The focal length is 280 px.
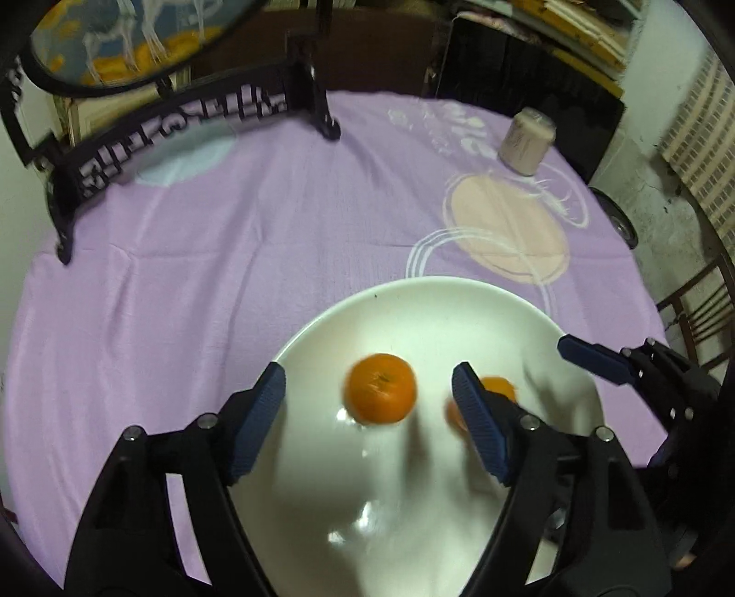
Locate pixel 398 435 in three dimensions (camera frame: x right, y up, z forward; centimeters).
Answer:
(1.9, -8.9, 15.7)

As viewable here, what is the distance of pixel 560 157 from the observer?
1.315 feet

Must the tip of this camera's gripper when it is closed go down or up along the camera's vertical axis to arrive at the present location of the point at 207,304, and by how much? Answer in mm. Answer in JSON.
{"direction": "up", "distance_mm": 25}

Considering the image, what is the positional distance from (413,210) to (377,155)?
96 millimetres

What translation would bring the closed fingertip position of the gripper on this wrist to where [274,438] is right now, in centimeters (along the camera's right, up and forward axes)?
(-5.0, -4.6, 0.4)

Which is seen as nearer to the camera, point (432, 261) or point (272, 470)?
point (272, 470)

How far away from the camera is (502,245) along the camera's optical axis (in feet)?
0.84

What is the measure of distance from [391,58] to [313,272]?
94.3cm

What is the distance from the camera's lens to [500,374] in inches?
7.18

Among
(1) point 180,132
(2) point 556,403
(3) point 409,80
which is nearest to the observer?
(2) point 556,403

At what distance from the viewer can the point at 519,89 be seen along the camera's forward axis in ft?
4.60

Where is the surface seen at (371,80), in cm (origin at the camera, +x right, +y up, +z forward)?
(1.7, 74.1, 78.6)

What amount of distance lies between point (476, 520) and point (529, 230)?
0.933ft

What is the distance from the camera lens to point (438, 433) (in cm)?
16.0

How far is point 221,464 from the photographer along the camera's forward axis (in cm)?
6.1

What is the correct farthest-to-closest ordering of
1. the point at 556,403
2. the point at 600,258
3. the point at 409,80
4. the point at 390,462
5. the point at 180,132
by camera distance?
the point at 409,80 > the point at 600,258 > the point at 180,132 > the point at 556,403 > the point at 390,462

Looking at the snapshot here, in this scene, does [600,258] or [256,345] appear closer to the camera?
[256,345]

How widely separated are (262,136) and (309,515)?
392 millimetres

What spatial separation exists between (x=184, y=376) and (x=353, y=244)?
0.17m

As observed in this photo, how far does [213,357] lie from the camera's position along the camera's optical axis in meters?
0.17

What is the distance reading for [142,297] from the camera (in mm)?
181

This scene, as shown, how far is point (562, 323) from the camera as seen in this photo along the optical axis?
0.721 ft

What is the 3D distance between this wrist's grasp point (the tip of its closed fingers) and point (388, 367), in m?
0.02

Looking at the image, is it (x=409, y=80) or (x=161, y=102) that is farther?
(x=409, y=80)

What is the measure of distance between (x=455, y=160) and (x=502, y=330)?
0.24 metres

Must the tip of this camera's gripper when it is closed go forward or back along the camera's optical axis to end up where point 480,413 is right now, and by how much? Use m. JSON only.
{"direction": "back", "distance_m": 0.046}

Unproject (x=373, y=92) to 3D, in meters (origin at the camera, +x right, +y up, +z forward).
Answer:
(0.024, 0.715, 0.828)
